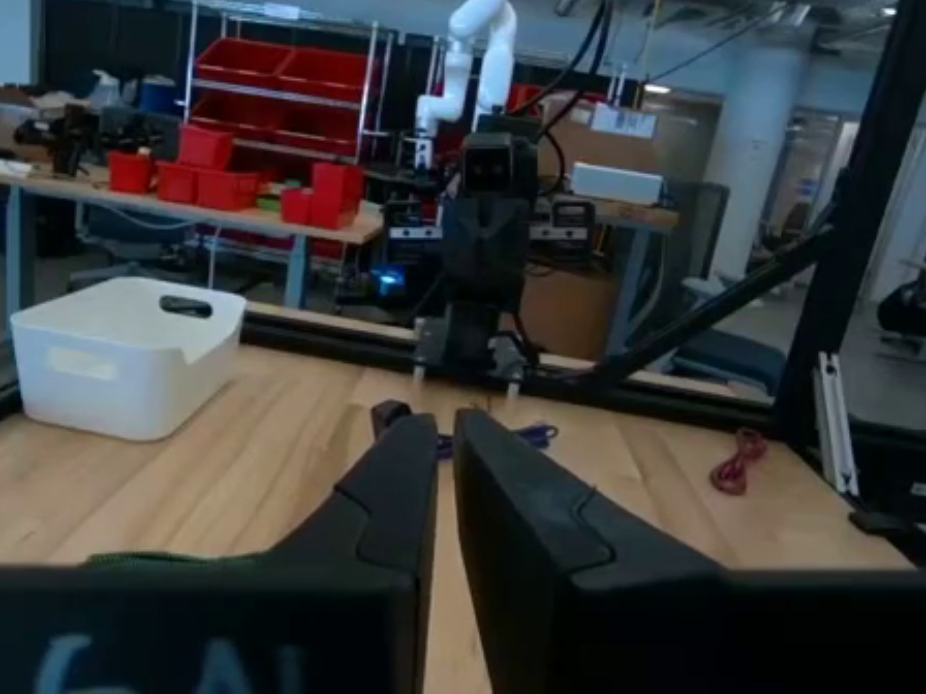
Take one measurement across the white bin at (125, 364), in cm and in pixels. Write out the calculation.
Actual size ≈ 18.4 cm
Edge pixels: (12, 336), (228, 375)
Apparent size = √((228 - 12)² + (375 - 336)²) = 219 px
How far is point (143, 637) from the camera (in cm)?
3.5
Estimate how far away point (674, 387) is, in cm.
81.1
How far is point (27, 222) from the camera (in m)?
2.793
